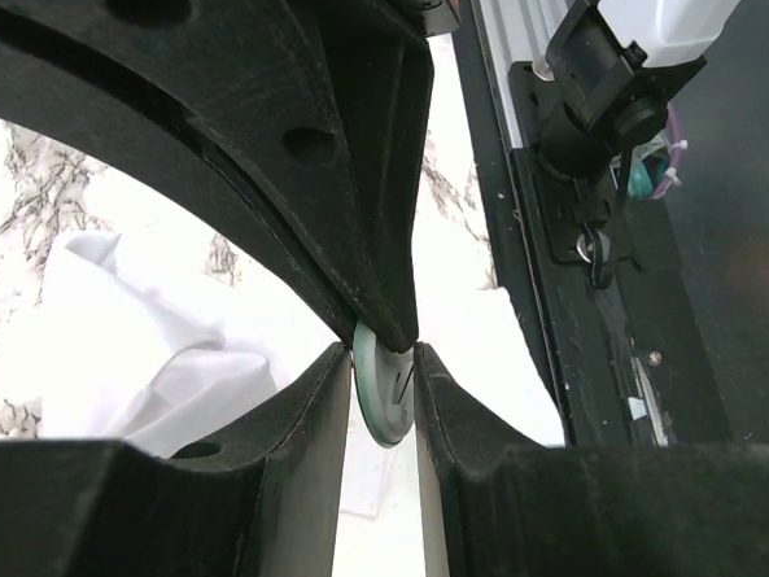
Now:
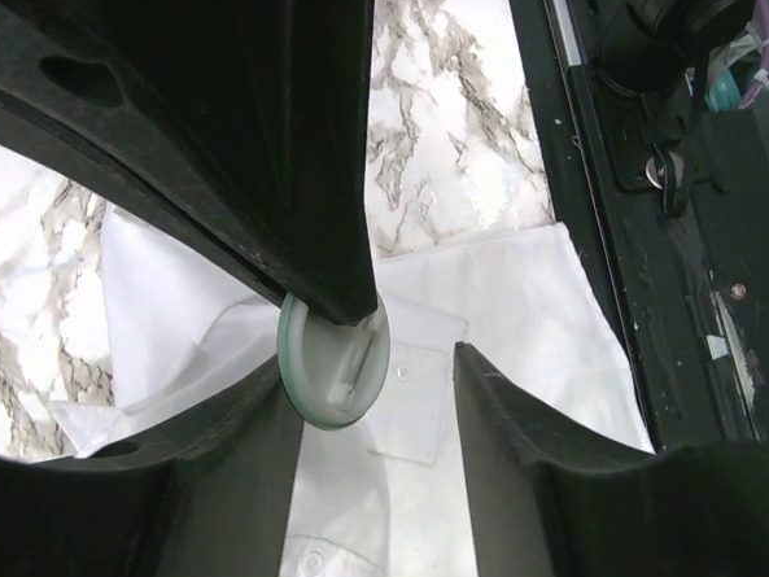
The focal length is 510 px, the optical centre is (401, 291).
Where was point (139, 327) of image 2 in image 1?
[80, 367]
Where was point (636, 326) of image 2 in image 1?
[567, 386]
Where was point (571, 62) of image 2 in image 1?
[514, 145]
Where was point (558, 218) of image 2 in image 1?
[499, 283]
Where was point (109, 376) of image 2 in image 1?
[36, 419]
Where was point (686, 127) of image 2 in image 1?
[611, 211]
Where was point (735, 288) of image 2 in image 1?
[652, 355]
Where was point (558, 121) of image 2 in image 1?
[501, 195]
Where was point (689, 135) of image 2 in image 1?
[614, 218]
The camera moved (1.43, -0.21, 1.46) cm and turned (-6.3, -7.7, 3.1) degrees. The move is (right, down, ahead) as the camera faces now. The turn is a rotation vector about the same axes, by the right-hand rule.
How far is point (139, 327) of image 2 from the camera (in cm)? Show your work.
Same point in image 1: (80, 367)
Lens distortion: small
Corrected for the turn = (80, 367) rotated by (6.3, 7.7, -3.1) degrees = (174, 321)
Disparity in x = 174 − 139 = 35 px
Pixels from centre = 174 − 401 = -227 px
Depth = (focal length × move right − pixels from centre × move ahead) / disparity = (510 × 1.43 − (-227) × 1.46) / 35 = (729.3 − (-331.42)) / 35 = 1060.72 / 35 = 30.3 cm
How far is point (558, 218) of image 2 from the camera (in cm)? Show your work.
Same point in image 1: (499, 283)
Lens distortion: small
Corrected for the turn = (499, 283) rotated by (6.3, 7.7, -3.1) degrees = (571, 218)
Disparity in x = 571 − 558 = 13 px
Pixels from centre = 571 − 401 = 170 px
Depth = (focal length × move right − pixels from centre × move ahead) / disparity = (510 × 1.43 − 170 × 1.46) / 13 = (729.3 − 248.2) / 13 = 481.1 / 13 = 37.0 cm
